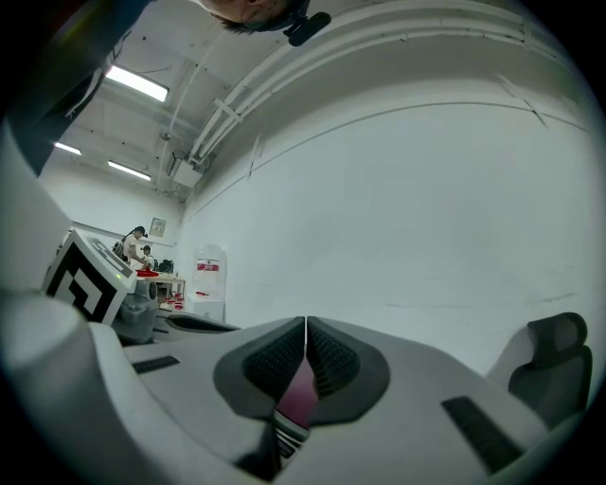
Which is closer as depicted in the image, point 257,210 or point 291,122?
point 257,210

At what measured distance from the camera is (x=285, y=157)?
1.105 metres

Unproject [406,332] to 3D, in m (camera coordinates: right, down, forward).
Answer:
(0.386, 0.332, 0.424)

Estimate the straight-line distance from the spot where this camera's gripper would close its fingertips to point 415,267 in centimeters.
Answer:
56.1

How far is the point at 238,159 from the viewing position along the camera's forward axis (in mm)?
1828

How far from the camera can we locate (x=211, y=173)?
2.609 meters

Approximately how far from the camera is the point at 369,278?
55.9 cm

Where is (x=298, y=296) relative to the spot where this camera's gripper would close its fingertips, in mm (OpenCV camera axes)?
(-27, 221, 630)

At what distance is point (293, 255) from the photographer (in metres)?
0.820

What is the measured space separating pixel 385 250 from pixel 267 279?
0.710 meters

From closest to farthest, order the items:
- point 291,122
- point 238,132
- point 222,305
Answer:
point 222,305, point 291,122, point 238,132

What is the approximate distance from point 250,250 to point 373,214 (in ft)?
2.951

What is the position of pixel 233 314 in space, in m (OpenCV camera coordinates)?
(-0.601, 0.590, 1.055)

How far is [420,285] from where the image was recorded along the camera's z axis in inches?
17.29

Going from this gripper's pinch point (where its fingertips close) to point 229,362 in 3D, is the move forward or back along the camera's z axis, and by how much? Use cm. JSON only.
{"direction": "back", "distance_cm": 6.0}

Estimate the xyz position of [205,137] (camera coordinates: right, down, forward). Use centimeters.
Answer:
(-158.9, -171.7, 169.3)

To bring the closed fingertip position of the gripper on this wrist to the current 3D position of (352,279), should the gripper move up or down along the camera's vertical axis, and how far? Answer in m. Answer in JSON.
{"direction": "down", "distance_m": 0.102}

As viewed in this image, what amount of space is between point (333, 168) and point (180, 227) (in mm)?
5242

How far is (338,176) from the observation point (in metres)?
0.760

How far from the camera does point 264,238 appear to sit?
100.9 centimetres

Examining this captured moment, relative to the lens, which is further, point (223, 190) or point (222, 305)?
point (223, 190)

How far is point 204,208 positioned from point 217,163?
1057 mm

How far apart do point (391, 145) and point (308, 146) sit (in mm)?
620

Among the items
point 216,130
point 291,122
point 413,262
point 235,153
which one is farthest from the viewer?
point 235,153

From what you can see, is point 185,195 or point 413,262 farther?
point 185,195

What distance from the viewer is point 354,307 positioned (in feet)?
1.851

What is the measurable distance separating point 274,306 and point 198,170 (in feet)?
10.571
